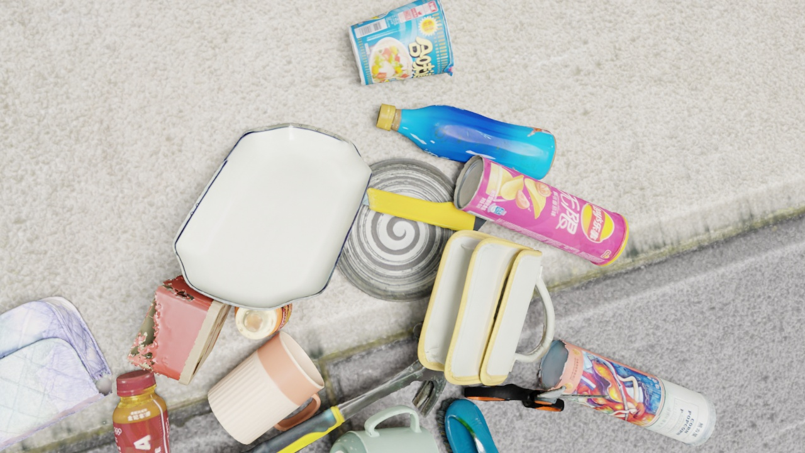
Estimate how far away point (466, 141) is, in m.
0.675
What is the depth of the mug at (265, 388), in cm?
67.5
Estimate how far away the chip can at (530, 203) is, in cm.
70.3
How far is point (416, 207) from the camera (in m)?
0.695
